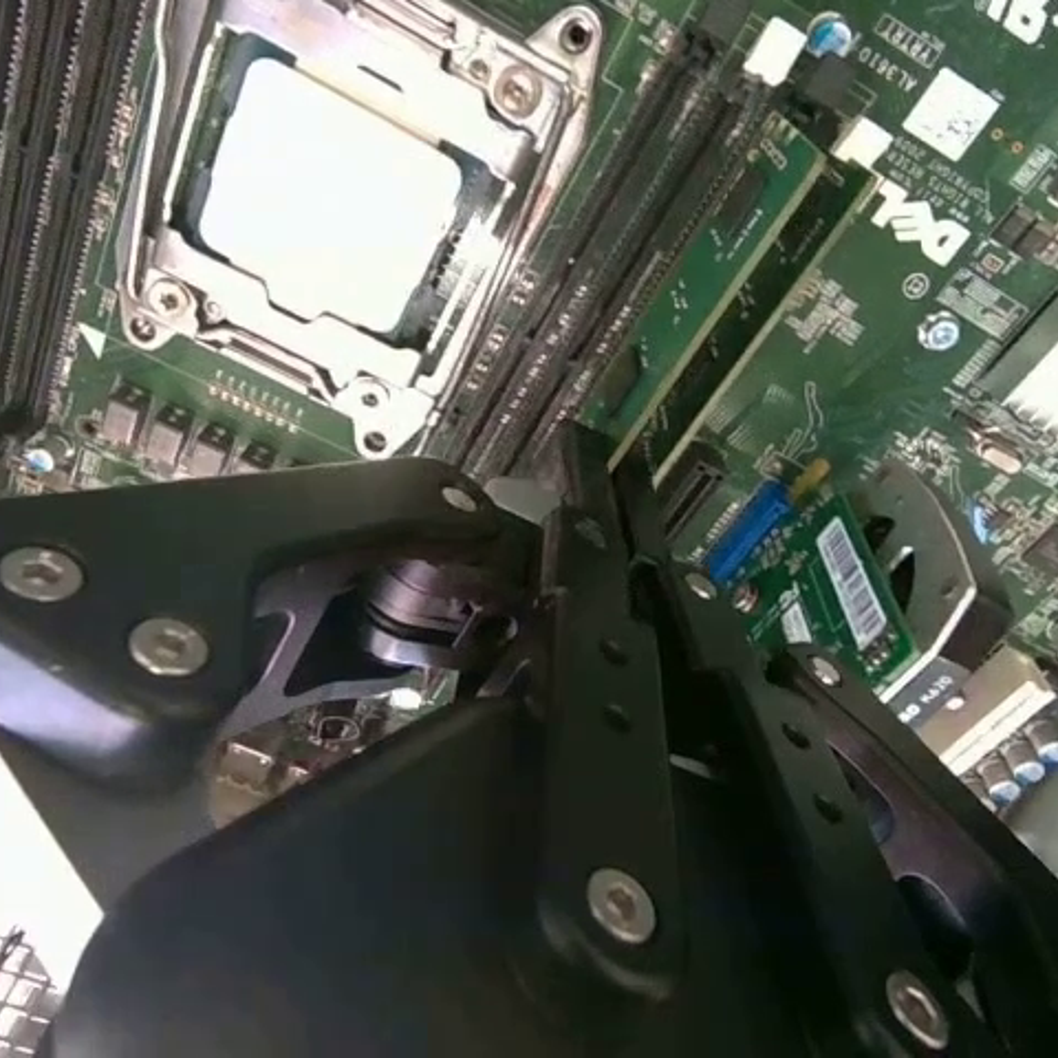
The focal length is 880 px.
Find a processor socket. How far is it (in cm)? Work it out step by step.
Pixel: (353, 166)
Endpoints: (136, 172), (529, 241)
Apparent size = √((529 - 136)² + (241 - 172)²) = 399 px
True size ≈ 7.8 cm
Depth = focal length × true size / apparent size = 880 × 7.8 / 399 = 17.2 cm
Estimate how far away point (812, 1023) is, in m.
0.066
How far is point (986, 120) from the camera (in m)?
0.158
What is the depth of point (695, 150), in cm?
16.3
